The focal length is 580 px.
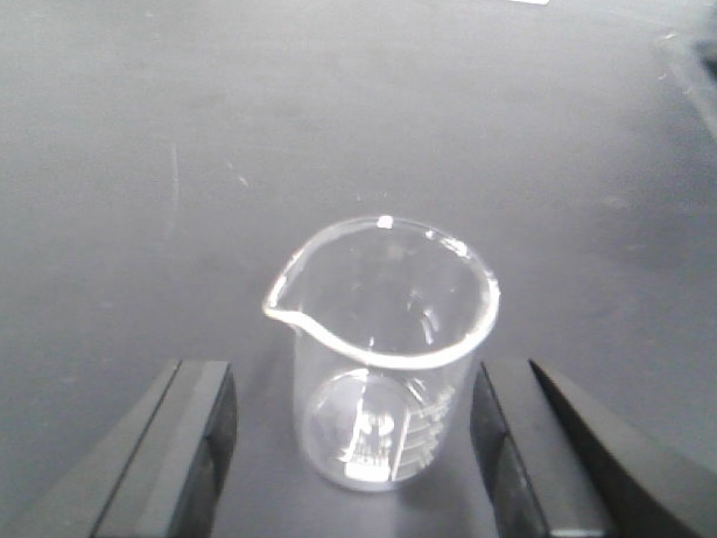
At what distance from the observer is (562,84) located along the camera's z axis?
1.209 ft

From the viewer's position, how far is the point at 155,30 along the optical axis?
0.381m

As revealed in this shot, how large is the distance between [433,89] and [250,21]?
150 mm

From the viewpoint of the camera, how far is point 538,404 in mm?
99

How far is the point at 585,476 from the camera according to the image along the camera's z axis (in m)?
0.084

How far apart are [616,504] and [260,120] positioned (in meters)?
0.267

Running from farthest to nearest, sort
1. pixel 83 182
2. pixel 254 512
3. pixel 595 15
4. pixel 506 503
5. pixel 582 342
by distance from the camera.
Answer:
pixel 595 15
pixel 83 182
pixel 582 342
pixel 254 512
pixel 506 503

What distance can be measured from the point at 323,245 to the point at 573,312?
9.7 cm

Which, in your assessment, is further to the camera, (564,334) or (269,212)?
(269,212)

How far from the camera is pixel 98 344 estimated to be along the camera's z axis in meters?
0.189

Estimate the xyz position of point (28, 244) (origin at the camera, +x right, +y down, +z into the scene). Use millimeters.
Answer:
(-126, -9, 221)

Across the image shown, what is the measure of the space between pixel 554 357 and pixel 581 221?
0.284ft

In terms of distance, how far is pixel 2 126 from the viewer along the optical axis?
28.1cm

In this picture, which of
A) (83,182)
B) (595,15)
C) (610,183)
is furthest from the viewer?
(595,15)

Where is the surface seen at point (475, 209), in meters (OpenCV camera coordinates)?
(0.053, -0.027, 0.262)

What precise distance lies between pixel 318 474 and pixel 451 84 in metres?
0.268

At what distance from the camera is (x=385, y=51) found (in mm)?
386

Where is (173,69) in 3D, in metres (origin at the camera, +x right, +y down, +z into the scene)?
(-0.110, -0.119, 0.341)

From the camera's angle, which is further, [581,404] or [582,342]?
[582,342]

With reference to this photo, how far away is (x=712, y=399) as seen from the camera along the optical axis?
0.633ft

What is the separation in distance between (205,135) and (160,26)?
14.9cm

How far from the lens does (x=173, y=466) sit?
8.3cm

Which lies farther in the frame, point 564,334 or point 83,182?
point 83,182
